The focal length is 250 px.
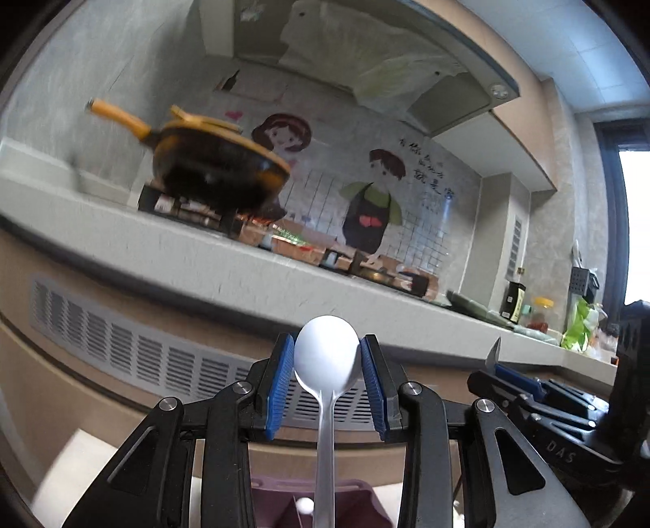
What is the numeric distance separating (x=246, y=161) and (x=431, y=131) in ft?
2.741

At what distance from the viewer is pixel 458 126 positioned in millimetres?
732

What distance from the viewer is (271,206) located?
0.769 meters

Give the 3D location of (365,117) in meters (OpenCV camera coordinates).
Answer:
(0.149, -0.592, 0.809)

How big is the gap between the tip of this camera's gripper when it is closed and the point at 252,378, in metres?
0.054

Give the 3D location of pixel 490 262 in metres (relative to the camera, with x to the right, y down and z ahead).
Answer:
(0.684, -0.048, 0.879)

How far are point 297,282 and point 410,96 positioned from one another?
2.832 ft

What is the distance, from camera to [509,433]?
0.046m

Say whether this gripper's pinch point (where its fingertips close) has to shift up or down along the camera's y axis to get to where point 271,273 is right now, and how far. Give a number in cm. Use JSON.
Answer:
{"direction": "up", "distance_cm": 3.5}

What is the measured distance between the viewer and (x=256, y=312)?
210 millimetres

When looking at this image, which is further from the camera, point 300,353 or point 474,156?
point 474,156

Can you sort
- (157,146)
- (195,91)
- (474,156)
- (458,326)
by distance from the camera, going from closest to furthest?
(458,326), (157,146), (195,91), (474,156)

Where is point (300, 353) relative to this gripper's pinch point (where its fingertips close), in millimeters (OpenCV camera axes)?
(-11, 1, -21)

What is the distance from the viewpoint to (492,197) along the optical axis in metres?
0.916

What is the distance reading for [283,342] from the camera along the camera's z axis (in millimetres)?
105

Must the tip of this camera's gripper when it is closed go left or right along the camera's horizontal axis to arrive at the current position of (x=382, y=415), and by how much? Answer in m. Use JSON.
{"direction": "right", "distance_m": 0.018}

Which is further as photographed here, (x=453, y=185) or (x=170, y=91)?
(x=453, y=185)

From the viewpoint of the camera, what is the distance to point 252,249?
205 mm

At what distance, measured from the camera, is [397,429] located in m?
0.062

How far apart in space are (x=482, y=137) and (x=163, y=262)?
3.449ft

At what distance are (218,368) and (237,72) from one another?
977 mm

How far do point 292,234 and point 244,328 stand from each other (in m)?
0.594

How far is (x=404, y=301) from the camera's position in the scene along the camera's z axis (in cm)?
25.0

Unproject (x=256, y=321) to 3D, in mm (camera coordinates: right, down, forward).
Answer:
(-67, 46, 234)

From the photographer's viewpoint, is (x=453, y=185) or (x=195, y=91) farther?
(x=453, y=185)

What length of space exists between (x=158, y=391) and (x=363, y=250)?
2.502ft

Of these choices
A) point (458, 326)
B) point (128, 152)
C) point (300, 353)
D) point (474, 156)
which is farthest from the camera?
point (474, 156)
